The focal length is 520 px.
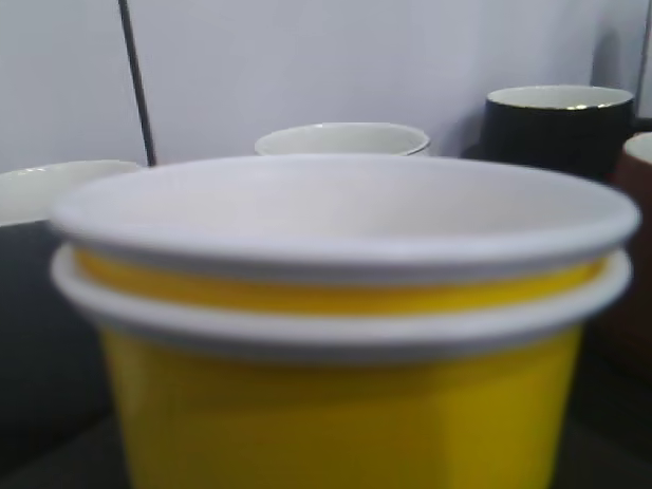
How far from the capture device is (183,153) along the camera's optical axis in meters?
0.269

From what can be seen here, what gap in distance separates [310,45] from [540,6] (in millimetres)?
162

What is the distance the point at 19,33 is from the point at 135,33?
47mm

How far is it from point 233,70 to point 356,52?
73 mm

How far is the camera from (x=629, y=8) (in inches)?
14.25

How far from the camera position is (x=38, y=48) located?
0.731ft

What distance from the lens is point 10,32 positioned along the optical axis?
0.216 meters

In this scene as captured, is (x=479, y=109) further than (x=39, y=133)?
Yes

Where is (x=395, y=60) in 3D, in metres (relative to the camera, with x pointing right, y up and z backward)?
(0.041, 0.109, -0.305)

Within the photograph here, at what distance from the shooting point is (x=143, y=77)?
0.247 meters

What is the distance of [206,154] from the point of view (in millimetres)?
275

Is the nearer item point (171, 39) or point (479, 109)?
point (171, 39)

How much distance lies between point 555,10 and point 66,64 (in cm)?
29.5

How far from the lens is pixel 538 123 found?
27.6 centimetres

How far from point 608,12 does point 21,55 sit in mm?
360

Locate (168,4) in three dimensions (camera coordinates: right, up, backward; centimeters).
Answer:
(-7.4, 11.3, -24.1)

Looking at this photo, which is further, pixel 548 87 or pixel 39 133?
pixel 548 87

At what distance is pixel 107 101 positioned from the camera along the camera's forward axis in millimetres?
243

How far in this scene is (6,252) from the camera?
13.8 centimetres

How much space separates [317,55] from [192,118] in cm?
7.7

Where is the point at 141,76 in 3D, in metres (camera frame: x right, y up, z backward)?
(-0.089, 0.081, -0.247)
